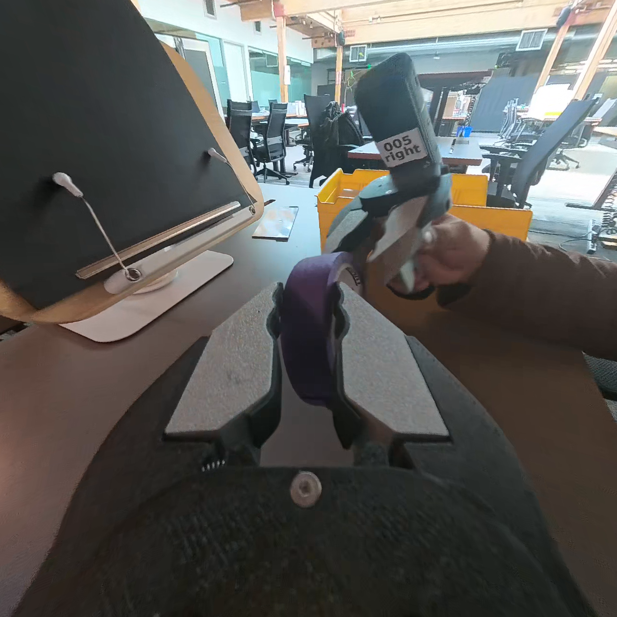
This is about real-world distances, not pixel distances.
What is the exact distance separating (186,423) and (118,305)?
34.6 centimetres

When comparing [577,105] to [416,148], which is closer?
[416,148]

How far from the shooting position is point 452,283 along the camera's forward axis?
0.291 meters

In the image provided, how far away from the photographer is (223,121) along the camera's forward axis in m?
0.378

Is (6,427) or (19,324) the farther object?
(19,324)

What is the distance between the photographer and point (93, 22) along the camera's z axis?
0.855ft

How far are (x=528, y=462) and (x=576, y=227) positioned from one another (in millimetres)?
3554

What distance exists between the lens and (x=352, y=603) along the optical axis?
3.8 cm

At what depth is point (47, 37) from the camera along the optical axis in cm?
22.5

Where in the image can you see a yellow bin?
[474,200]

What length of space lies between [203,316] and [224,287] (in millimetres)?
67

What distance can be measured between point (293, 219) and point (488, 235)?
410 mm

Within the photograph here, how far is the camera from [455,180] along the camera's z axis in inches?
19.71

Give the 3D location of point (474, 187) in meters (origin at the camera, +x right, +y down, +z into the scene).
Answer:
(0.318, -0.233, 0.498)

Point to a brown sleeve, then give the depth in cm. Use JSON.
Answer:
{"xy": [530, 289], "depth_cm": 27.1}

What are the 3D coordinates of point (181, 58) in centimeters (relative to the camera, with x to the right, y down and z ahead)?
(-16.7, -32.8, 34.0)

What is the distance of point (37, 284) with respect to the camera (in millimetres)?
185

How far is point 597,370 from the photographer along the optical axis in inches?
13.09

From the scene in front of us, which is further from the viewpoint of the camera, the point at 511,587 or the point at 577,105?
the point at 577,105
